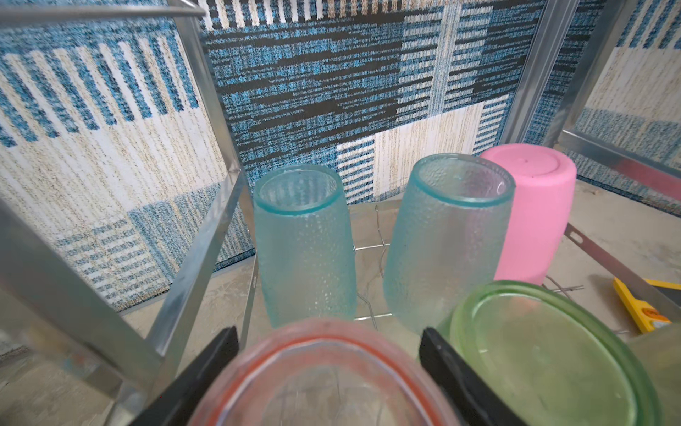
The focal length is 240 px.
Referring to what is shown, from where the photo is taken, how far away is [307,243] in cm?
14.0

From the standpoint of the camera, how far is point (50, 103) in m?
0.204

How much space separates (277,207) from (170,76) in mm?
198

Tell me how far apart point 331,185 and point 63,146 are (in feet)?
0.849

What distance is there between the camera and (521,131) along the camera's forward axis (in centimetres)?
50.7

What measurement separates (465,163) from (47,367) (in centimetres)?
42.5

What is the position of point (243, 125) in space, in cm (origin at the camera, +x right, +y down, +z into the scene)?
(-9.9, -8.9, 28.4)

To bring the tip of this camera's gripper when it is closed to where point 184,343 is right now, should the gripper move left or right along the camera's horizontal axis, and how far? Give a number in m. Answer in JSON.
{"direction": "left", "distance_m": 0.063}

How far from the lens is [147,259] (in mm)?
299

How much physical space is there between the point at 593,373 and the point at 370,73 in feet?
1.088

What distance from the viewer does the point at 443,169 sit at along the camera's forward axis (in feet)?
0.491

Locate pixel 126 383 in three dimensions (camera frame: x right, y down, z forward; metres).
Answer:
(-0.066, 0.055, 0.078)

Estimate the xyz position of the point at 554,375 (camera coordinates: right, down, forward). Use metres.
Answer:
(0.083, 0.058, 0.087)

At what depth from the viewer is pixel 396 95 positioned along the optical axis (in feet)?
1.187

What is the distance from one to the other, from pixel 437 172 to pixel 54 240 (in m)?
0.369

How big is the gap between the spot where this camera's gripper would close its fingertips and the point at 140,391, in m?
0.065

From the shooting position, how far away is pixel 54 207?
0.235m

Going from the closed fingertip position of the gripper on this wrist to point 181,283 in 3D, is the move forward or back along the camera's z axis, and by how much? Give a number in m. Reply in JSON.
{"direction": "forward", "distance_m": 0.026}

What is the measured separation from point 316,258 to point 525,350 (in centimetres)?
10.2

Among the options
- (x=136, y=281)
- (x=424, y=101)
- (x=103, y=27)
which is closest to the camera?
(x=103, y=27)

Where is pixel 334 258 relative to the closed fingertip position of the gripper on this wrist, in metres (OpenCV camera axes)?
(0.006, -0.019, 0.060)

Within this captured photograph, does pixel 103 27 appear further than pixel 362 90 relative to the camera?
No

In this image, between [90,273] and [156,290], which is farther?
[156,290]

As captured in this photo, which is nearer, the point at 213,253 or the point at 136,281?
the point at 213,253

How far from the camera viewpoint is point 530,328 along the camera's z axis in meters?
0.098

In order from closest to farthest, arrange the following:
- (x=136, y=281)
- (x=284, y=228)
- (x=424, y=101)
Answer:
(x=284, y=228) → (x=136, y=281) → (x=424, y=101)

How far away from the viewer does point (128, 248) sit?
28.3 cm
